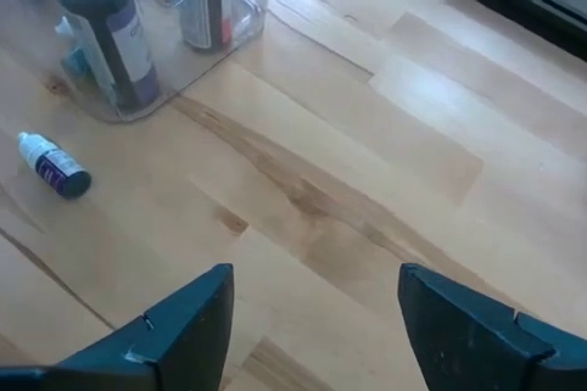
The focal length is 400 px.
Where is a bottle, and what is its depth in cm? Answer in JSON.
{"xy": [48, 158], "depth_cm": 21.2}
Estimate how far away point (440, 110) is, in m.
0.277
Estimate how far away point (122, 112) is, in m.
0.248
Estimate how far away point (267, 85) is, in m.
0.269
